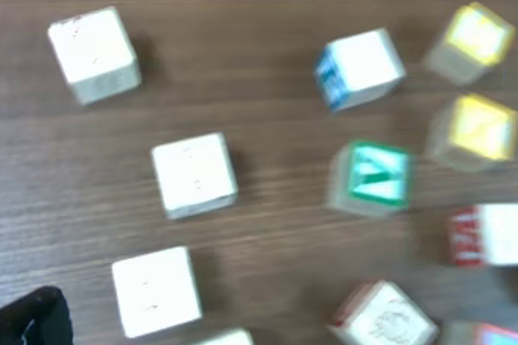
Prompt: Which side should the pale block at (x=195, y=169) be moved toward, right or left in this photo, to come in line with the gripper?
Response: right

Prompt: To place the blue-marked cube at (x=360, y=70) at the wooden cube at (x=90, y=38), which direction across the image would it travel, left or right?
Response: left

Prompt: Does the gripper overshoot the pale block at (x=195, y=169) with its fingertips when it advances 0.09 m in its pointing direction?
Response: no

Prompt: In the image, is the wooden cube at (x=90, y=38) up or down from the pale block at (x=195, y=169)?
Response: up

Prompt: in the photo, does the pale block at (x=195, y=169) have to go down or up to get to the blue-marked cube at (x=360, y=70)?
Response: up

